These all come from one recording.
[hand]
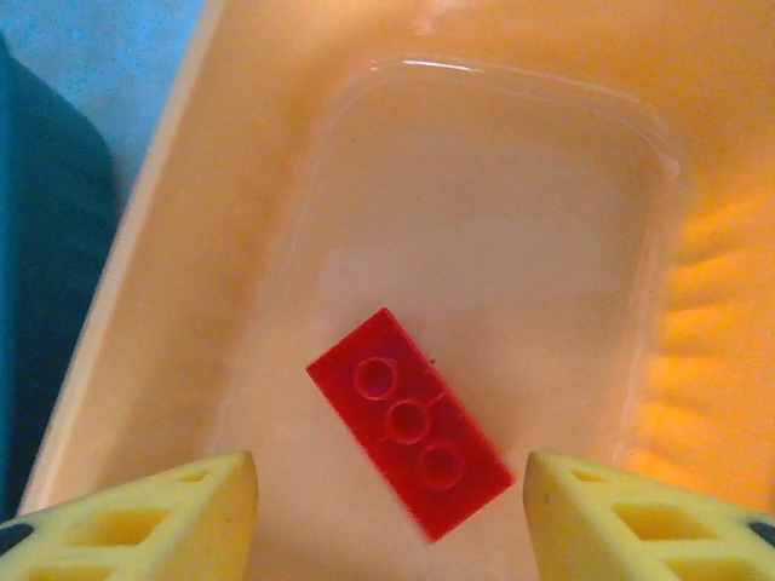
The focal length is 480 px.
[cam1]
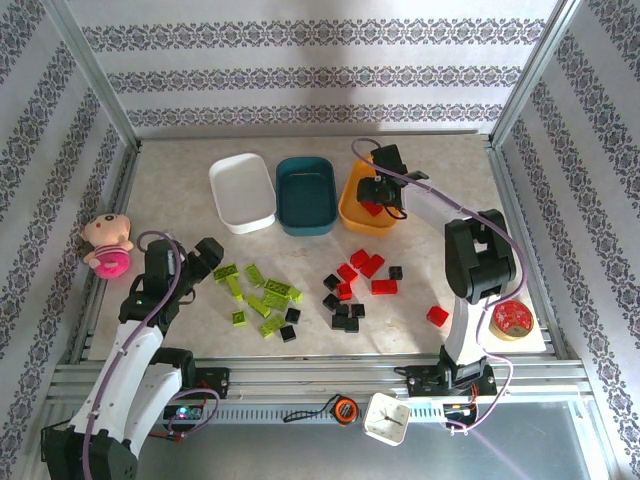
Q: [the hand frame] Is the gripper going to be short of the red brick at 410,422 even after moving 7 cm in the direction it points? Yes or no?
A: No
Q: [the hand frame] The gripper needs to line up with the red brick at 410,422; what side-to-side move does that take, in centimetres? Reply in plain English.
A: Roughly 0.6 cm to the right for the red brick at 410,422.
